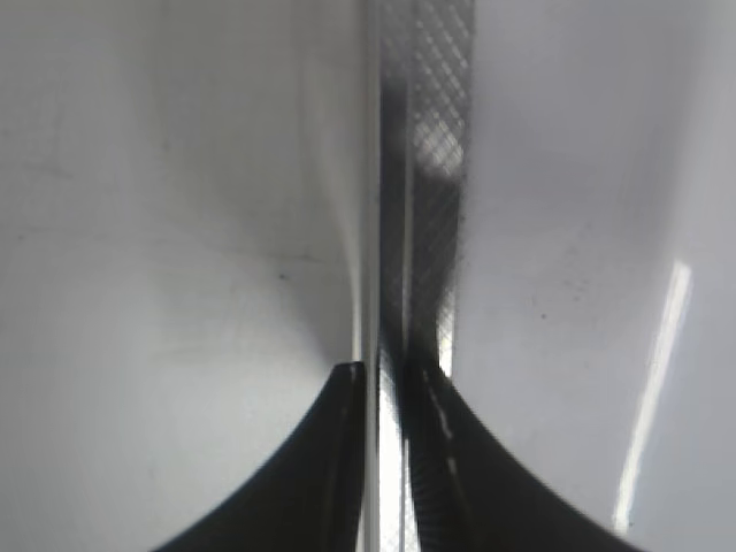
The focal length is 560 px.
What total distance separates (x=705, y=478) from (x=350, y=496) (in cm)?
12.5

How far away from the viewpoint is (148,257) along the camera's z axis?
12.1 cm

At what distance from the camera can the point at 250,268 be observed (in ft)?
0.42

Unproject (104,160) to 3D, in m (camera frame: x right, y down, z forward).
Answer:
(-0.052, -0.019, 0.113)

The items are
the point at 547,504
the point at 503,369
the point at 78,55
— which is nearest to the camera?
the point at 547,504

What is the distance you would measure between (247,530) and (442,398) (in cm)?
4.5

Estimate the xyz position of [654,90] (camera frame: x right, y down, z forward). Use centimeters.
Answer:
(6.1, -3.5, 12.1)

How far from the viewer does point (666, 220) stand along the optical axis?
0.13 metres

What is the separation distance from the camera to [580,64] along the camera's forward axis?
0.12 m

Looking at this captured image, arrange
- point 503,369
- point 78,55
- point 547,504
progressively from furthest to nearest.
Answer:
point 503,369 > point 78,55 > point 547,504

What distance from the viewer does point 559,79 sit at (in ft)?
0.38

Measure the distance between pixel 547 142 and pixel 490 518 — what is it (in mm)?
82

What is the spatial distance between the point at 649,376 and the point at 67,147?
14.5 centimetres

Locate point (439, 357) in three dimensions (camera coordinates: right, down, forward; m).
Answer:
(0.017, 0.024, 0.134)

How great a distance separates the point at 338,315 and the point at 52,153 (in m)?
0.07

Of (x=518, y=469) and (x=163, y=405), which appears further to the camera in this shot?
(x=163, y=405)

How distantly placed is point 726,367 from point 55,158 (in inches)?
6.51

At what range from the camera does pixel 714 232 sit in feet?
0.44

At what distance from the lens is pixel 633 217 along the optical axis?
13.1 cm

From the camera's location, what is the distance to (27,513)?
143mm

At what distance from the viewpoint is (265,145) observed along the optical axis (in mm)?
119

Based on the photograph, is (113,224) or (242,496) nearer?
(242,496)

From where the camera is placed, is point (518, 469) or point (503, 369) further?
point (503, 369)
